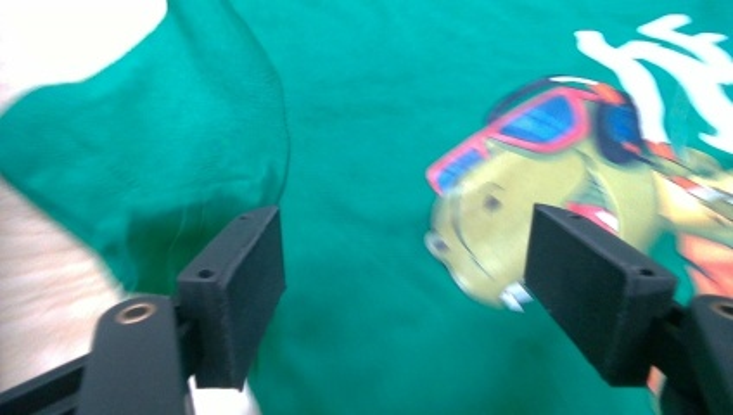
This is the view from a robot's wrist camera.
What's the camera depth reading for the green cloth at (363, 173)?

Approx. 142 mm

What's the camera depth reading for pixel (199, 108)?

Approx. 152 mm

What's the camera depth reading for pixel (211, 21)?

Approx. 175 mm

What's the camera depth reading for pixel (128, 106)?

Approx. 150 mm

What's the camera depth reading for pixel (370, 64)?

Approx. 169 mm

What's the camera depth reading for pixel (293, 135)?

Approx. 149 mm

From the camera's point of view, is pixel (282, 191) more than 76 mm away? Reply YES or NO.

YES

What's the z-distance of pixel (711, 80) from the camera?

Approx. 180 mm

